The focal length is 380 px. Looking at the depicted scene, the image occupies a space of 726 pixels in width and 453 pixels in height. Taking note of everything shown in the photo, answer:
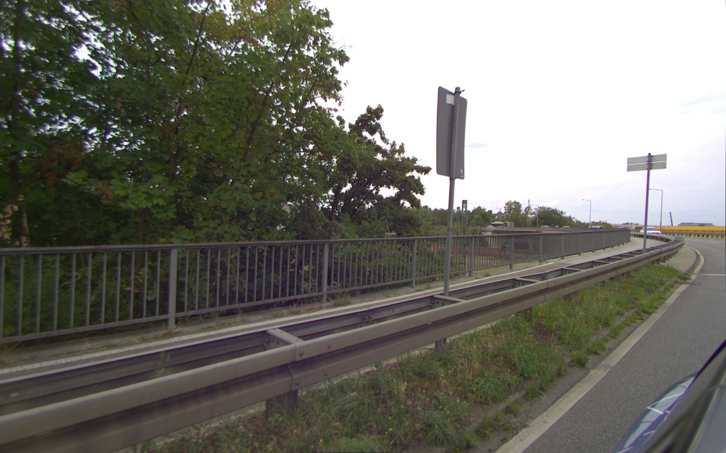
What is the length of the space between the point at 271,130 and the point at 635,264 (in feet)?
28.8

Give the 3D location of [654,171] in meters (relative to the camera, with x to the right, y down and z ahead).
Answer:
(8.78, -1.43, 11.13)

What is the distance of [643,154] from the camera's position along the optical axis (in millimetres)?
11477

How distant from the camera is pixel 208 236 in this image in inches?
219

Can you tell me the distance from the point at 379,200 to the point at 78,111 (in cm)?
792

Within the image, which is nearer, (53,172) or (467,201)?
(53,172)

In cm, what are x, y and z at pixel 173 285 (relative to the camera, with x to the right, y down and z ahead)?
(-470, 156, 954)

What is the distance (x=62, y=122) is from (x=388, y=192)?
9480 mm

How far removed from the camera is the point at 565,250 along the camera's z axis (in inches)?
566

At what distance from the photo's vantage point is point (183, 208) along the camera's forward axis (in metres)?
7.29

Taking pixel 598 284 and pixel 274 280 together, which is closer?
pixel 598 284

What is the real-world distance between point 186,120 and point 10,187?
5.19m

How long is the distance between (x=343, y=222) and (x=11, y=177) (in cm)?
656

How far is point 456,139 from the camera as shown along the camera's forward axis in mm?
4122

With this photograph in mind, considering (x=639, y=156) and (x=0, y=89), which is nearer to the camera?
(x=0, y=89)

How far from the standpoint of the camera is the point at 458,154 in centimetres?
413

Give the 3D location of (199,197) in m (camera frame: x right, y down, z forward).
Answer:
(-2.74, -0.41, 6.47)

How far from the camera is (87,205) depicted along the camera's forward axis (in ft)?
22.5

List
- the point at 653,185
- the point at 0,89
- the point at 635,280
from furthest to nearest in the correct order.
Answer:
the point at 653,185 > the point at 635,280 > the point at 0,89

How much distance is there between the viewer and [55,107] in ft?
25.7

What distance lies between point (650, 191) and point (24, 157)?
15948 mm

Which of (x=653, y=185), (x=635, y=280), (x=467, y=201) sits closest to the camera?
(x=635, y=280)

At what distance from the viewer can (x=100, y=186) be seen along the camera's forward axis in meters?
5.37
